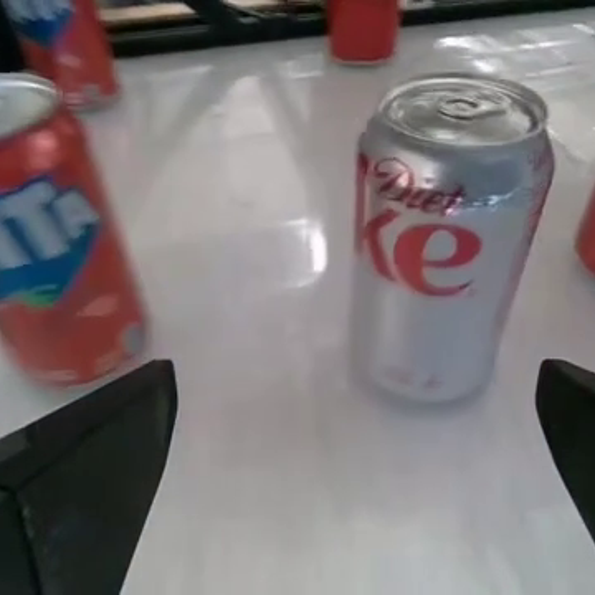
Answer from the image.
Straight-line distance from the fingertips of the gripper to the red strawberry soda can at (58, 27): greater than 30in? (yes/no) No.
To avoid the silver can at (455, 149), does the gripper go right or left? left
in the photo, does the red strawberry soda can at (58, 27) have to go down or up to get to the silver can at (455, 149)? down
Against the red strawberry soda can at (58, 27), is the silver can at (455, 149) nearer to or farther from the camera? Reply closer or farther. closer
